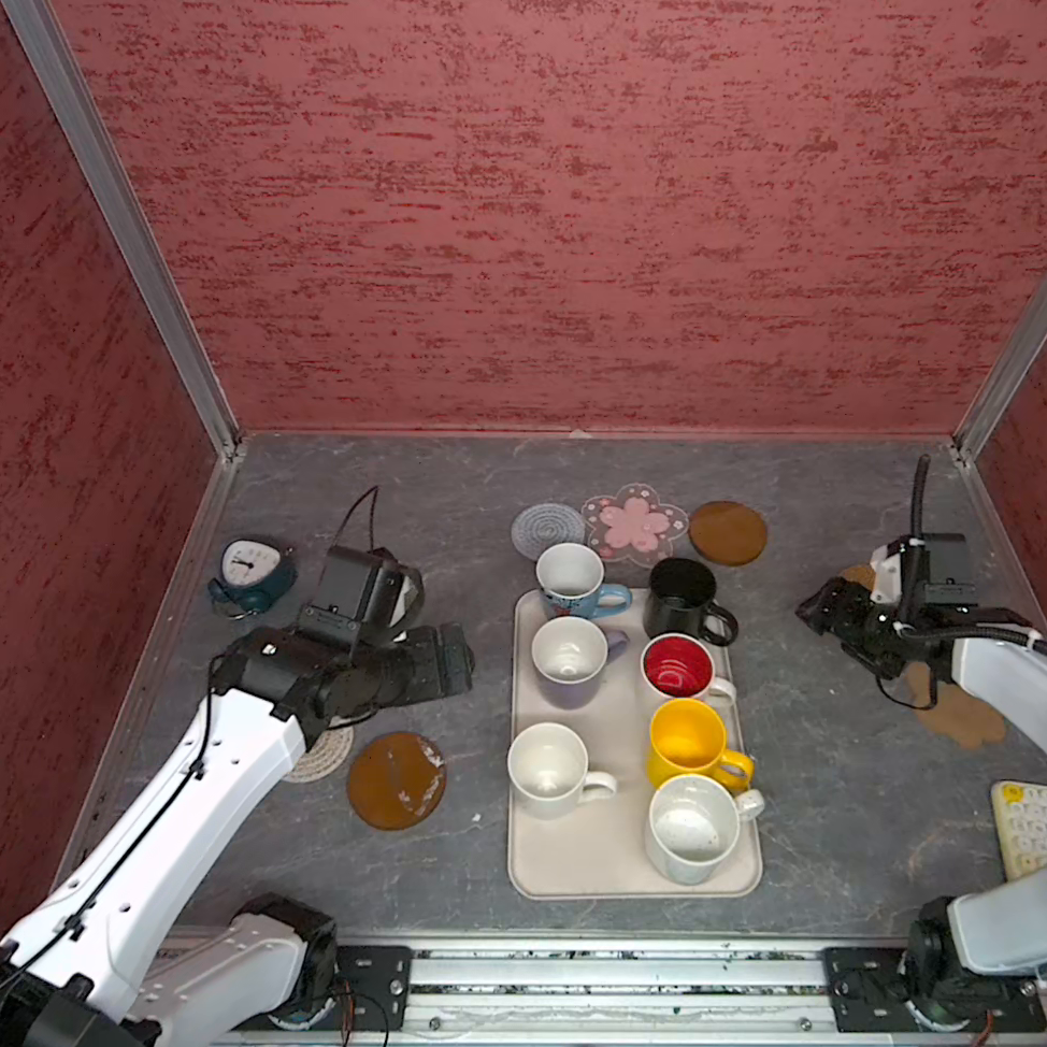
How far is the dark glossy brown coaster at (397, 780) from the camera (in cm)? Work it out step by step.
Edges: (346, 780), (448, 780)
Physical size ≈ 11.9 cm
Size in the image = 448 - 346 = 102 px
Focal length ≈ 780 px
Depth = focal length · physical size / size in the image = 780 · 11.9 / 102 = 91.0 cm
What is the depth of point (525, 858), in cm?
83.9
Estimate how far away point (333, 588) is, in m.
0.605
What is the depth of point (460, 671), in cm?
71.6
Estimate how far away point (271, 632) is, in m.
0.563
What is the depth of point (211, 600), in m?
1.015
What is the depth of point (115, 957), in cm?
40.7
